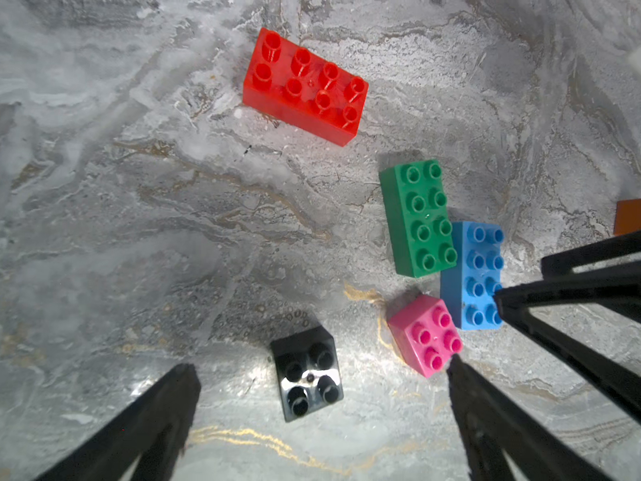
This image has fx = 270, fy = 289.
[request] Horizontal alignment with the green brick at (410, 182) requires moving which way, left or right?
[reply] right
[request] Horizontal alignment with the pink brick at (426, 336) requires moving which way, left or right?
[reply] right
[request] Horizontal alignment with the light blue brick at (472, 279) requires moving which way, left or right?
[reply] right
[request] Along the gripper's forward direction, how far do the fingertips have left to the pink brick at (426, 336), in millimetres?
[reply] 49
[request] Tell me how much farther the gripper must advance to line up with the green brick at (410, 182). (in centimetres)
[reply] 8.7
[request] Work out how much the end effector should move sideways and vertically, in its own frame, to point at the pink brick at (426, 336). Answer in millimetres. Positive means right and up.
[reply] (59, -34)
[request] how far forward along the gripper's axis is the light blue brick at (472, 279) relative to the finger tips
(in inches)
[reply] 3.0
